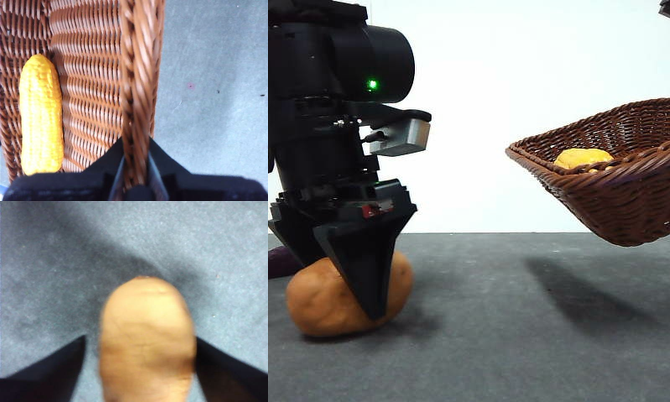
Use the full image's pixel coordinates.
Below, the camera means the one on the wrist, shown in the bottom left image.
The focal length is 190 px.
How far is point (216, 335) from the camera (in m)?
0.157
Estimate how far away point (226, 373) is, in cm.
8.6
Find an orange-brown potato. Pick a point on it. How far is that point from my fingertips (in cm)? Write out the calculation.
Where the fingertips would meet: at (136, 339), depth ≈ 13.3 cm
Orange-brown potato: at (146, 335), depth ≈ 9.7 cm
Forward = object depth - fingertip depth = 9.7 - 13.3 = -3.6 cm
Right of the fingertips ≈ 0.5 cm
Down from the fingertips ≈ -1.0 cm
Distance = √(forward² + right² + down²) = √((-3.6)² + 0.5² + (-1.0)²) = 3.8 cm
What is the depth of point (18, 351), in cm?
15.7
